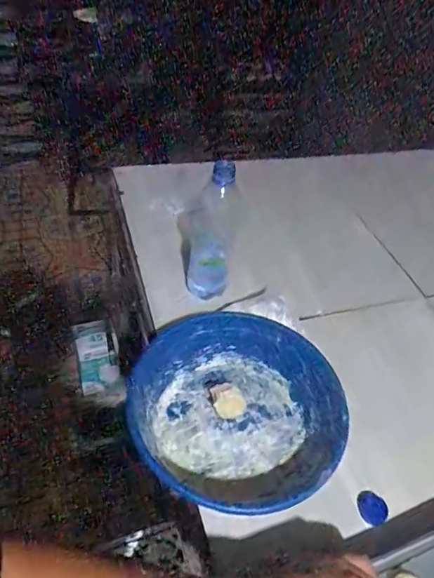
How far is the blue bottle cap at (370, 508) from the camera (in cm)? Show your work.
Edge pixels: (372, 491), (372, 526)
True size ≈ 4.2 cm
Size in the image = 526 − 491 = 35 px
Focal length ≈ 450 px
Distance from the camera = focal length × true size ÷ size in the image = 450 × 4.2 ÷ 35 = 54.0 cm
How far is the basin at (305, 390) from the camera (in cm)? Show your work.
Edge pixels: (126, 413), (348, 413)
True size ≈ 28.6 cm
Size in the image = 348 − 126 = 222 px
Distance from the camera = focal length × true size ÷ size in the image = 450 × 28.6 ÷ 222 = 58.0 cm
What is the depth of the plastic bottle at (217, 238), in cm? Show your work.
Edge pixels: (228, 160), (197, 297)
True size ≈ 21.6 cm
Size in the image = √((228 − 197)² + (297 − 160)²) = 140 px
Distance from the camera = focal length × true size ÷ size in the image = 450 × 21.6 ÷ 140 = 69.4 cm
